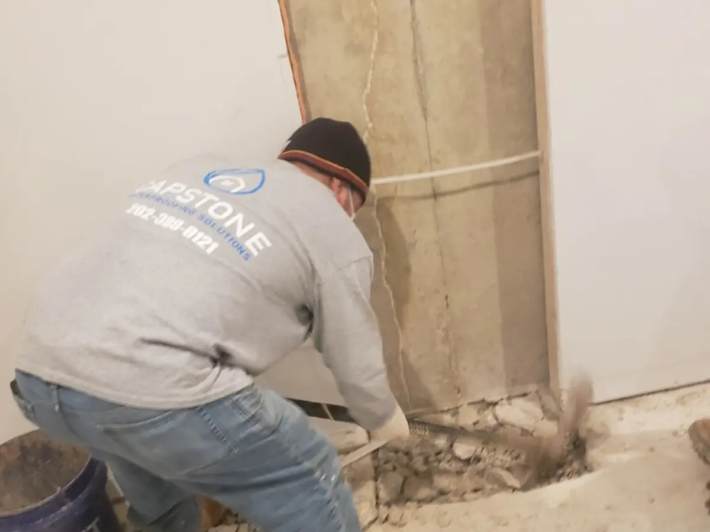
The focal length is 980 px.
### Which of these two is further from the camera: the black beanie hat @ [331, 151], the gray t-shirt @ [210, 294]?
The black beanie hat lies farther out.

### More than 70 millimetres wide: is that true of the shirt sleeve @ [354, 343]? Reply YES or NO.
YES

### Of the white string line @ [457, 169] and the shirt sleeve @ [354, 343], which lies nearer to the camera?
That would be the shirt sleeve.

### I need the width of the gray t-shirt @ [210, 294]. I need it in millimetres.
I'd estimate 506 millimetres.

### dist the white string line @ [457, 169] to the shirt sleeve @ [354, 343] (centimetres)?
approx 69.0 centimetres

